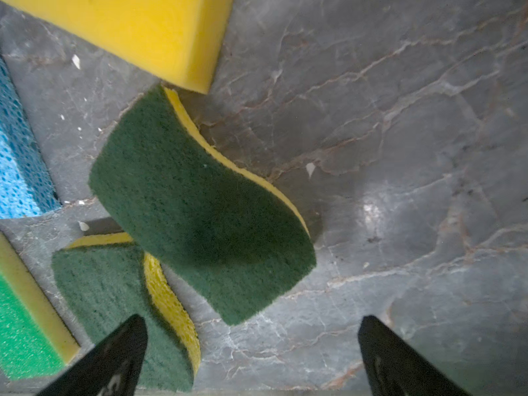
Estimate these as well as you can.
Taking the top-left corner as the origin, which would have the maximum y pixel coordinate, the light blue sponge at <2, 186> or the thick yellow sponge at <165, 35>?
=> the light blue sponge
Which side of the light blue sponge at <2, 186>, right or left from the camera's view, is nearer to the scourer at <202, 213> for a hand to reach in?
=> right
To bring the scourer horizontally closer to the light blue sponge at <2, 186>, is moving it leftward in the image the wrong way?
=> no
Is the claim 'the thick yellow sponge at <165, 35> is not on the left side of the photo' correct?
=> no
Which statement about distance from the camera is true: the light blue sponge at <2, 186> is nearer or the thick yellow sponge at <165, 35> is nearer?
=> the thick yellow sponge is nearer
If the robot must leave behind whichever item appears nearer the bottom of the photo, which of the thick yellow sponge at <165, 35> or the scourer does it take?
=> the thick yellow sponge
